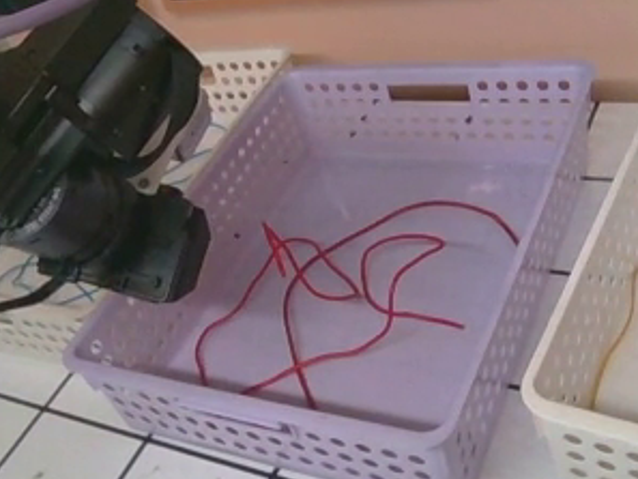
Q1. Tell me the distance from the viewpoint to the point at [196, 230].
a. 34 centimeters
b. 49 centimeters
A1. b.

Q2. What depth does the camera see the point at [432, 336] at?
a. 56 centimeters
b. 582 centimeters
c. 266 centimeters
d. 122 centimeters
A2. a.

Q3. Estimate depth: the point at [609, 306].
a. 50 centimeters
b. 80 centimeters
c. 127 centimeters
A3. a.

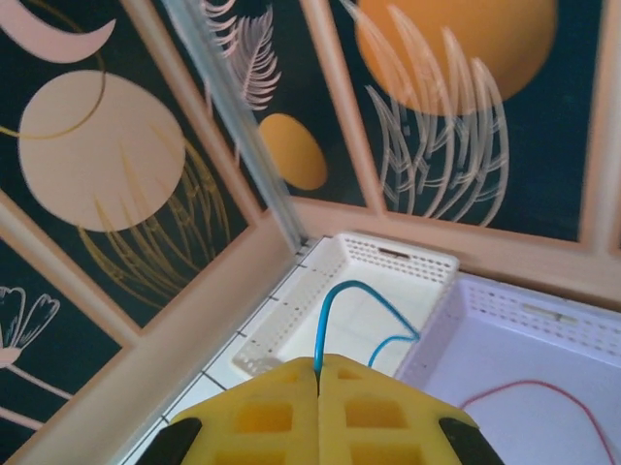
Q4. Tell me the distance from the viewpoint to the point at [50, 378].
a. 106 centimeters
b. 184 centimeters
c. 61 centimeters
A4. c.

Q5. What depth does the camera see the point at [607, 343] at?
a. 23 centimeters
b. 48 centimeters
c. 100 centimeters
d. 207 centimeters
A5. b.

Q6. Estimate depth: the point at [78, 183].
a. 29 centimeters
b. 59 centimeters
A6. b.

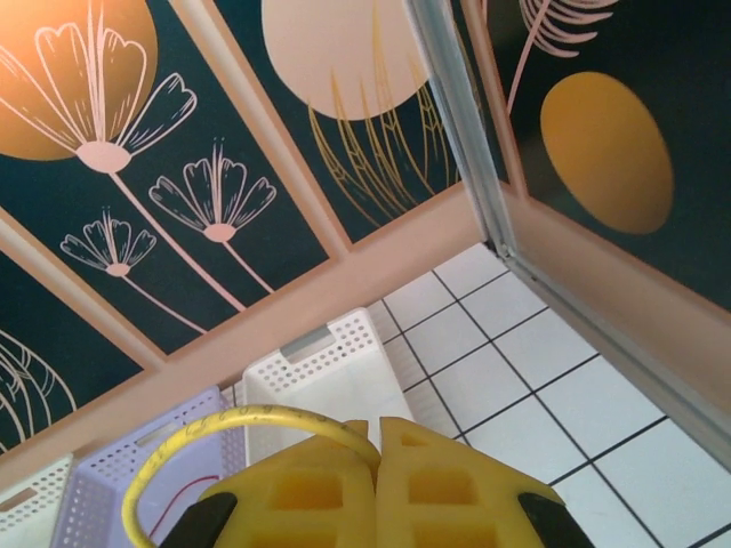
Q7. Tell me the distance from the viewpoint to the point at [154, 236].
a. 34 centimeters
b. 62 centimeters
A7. b.

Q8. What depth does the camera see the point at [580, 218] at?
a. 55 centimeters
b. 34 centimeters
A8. a.

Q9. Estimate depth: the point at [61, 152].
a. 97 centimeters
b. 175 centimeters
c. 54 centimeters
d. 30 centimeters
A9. c.

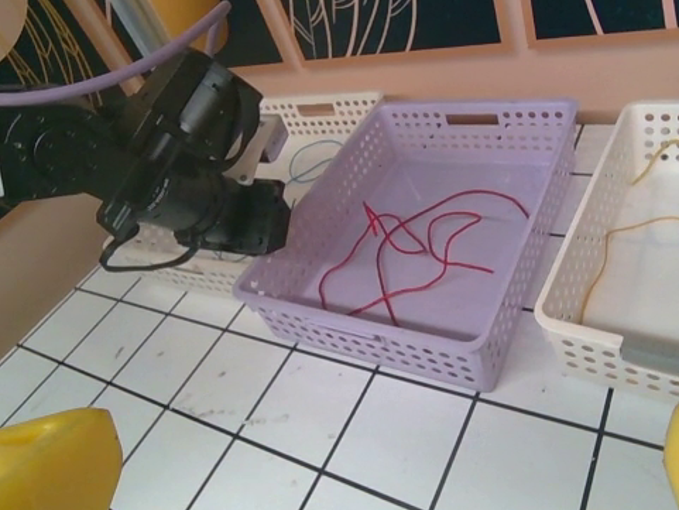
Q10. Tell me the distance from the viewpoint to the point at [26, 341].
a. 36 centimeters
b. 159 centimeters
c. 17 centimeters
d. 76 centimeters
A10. d.

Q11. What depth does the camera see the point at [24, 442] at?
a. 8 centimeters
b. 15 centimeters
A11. a.

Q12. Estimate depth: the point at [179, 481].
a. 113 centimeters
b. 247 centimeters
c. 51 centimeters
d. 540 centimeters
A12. c.

